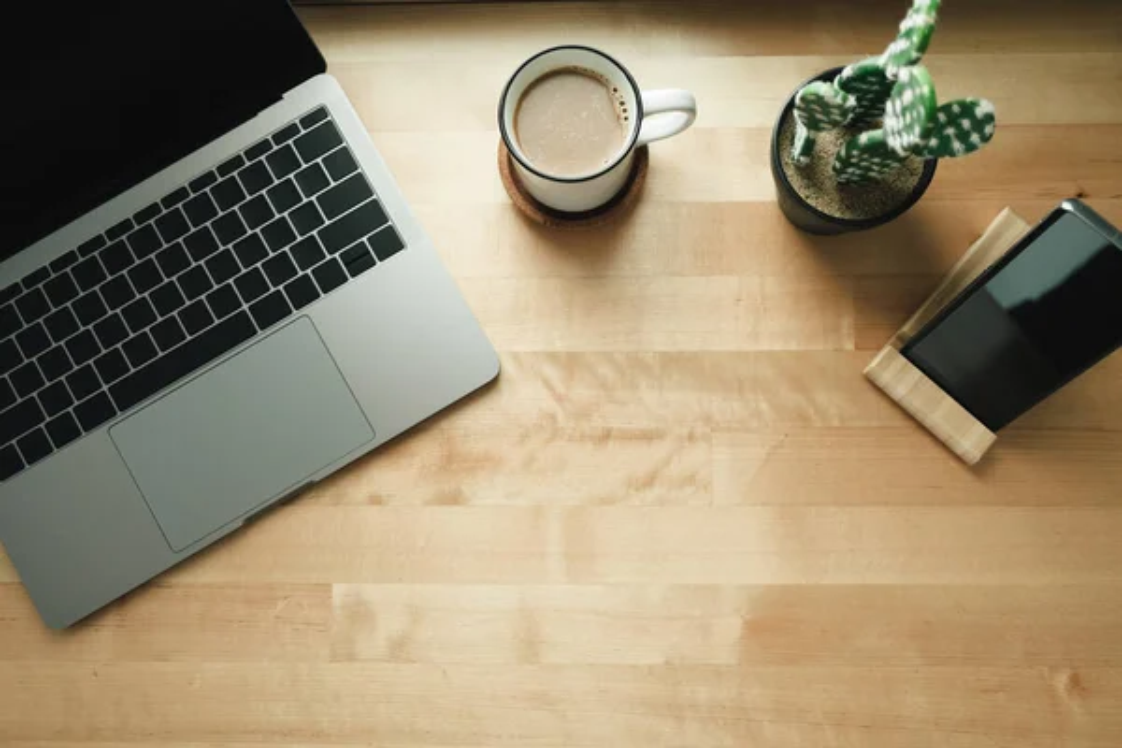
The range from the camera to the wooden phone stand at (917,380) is 75 cm.
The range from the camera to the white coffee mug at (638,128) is 71 cm.
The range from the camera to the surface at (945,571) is 75 cm.
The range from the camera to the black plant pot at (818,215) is 72 cm.
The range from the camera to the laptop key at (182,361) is 76 cm.
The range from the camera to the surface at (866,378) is 77 cm.
